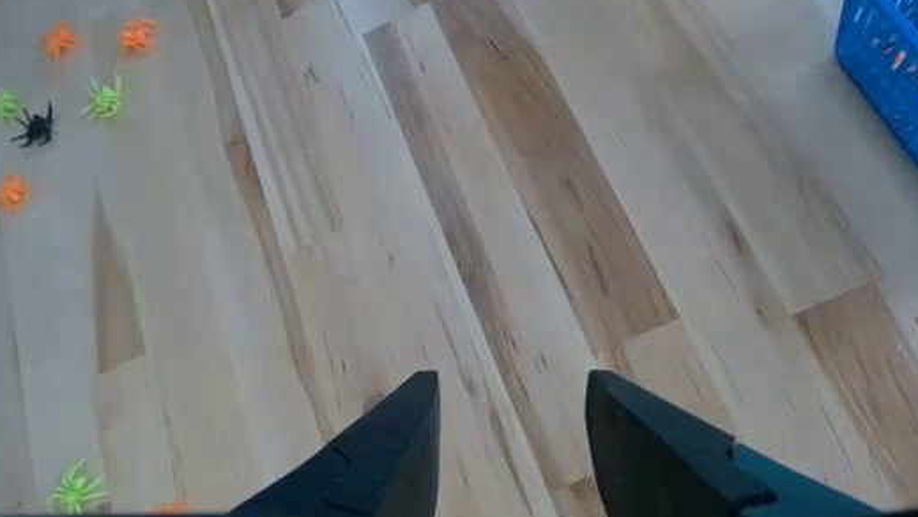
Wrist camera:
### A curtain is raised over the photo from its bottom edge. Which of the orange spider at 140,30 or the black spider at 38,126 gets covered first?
The black spider.

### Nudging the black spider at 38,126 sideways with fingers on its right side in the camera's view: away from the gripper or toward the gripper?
Away from the gripper.

